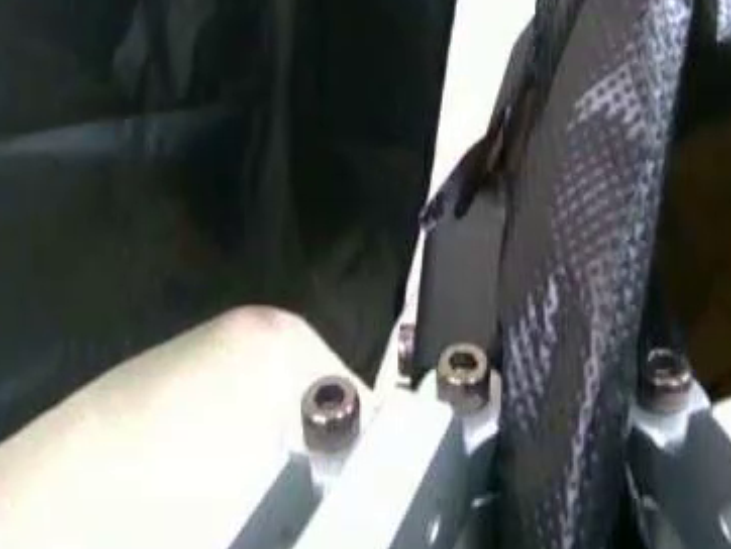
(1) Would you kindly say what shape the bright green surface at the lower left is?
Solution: It's rounded, but pale cream, not green
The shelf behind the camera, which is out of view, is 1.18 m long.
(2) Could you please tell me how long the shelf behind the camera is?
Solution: The shelf behind the camera is 1.18 m long.
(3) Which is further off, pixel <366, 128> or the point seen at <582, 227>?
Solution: pixel <366, 128>
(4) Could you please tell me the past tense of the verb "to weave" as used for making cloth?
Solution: The past tense of "to weave" is "wove".
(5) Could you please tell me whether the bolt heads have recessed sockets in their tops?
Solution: Yes, the bolt heads have recessed sockets in their tops.
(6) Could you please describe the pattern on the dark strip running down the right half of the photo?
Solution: Small pale dots, like mesh
